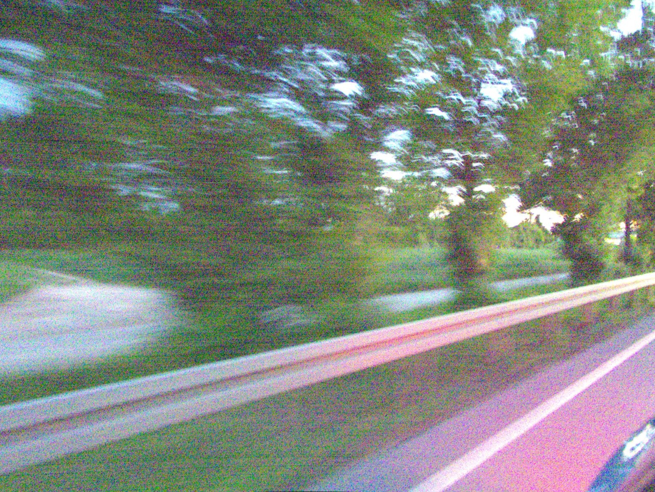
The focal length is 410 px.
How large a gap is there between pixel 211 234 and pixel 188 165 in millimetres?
935

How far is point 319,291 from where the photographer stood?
6585 millimetres

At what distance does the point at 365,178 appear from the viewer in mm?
7684

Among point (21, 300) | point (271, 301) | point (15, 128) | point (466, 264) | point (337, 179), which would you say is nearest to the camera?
point (15, 128)

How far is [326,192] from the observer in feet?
23.6

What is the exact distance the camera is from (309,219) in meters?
6.71

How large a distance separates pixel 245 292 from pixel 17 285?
13.0 meters

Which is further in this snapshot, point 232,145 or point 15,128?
point 232,145

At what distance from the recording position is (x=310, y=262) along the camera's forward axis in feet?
22.3

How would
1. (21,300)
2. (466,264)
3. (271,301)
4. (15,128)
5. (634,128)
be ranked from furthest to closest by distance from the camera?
(634,128), (21,300), (466,264), (271,301), (15,128)

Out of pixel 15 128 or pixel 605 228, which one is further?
pixel 605 228

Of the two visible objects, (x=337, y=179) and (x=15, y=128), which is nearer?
(x=15, y=128)

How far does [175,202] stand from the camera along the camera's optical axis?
5773 millimetres

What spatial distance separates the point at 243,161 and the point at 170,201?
4.02ft

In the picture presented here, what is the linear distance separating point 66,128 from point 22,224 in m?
1.12

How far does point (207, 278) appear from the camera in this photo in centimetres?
598

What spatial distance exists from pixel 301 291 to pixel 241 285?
1.07 m

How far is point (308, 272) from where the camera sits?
256 inches

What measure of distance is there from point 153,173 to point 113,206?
0.63 m

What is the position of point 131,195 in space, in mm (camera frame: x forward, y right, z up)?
(4717, -2329, 578)

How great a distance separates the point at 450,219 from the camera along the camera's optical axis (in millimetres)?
10879

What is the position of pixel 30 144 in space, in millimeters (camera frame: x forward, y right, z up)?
(4188, -3171, 1042)

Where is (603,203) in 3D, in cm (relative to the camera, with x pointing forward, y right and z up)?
(1540, 1012, 148)
